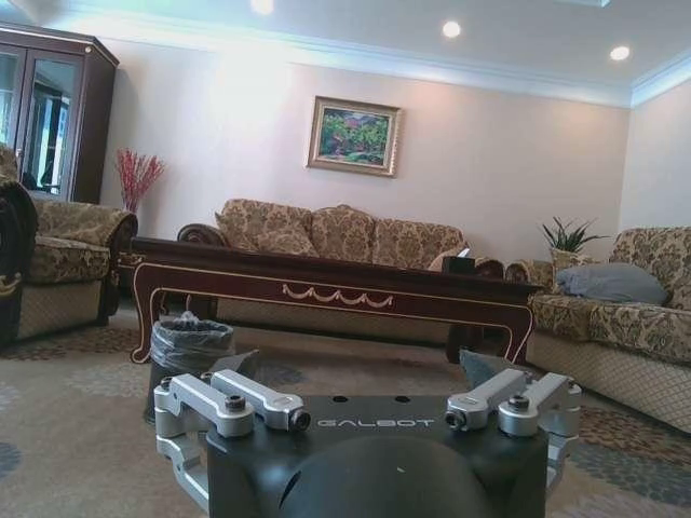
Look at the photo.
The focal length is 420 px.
**Question:** Find the distance between the surface at (178, 121) and the camera. (in feet) Just the number.
**Answer:** 12.4

**Question:** Tell me how far into the scene the surface at (591, 57) sits, measured from the camera. (in feet) Just the number.
**Answer:** 11.8

**Question:** Please identify which of the surface at (96, 245) and the surface at (551, 236) is nearest the camera.
**Answer:** surface at (96, 245)

**Question:** Which one is closer to the lens, the surface at (320, 344) or the surface at (598, 426), in this image?
**Answer:** surface at (598, 426)

**Question:** How much distance lies between the surface at (17, 436) and the surface at (96, 245), point to point? (in feet) Just the number.
**Answer:** 4.6

**Question:** Estimate depth: the surface at (17, 436). (in feet) Just the number.
**Answer:** 3.2

